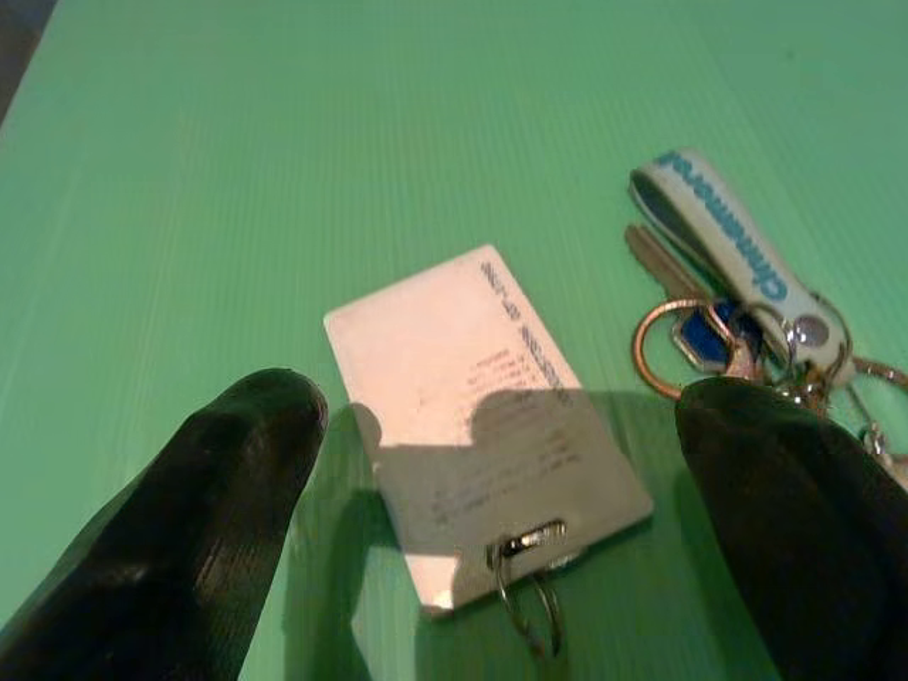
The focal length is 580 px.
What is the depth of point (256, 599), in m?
0.079
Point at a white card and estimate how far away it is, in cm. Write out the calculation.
Position in the image: (487, 443)
Endpoints: (371, 469), (574, 377)
Span in the image = sqrt((574 - 371)**2 + (469 - 377)**2) = 223 px
Physical span ~ 4.5 cm
Distance from the camera = focal length * physical span / span in the image = 580 * 4.5 / 223 = 11.7 cm
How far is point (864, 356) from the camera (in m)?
0.115
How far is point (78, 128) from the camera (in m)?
0.196
